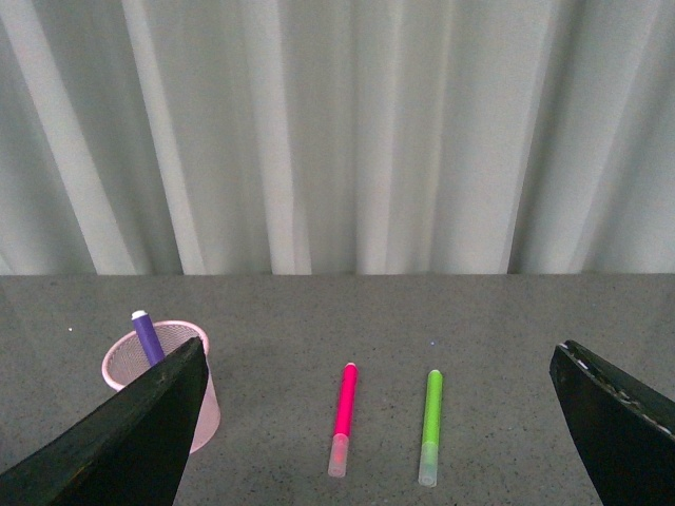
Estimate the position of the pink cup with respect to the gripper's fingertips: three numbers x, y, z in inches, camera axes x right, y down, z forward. (-8.0, 2.9, 11.2)
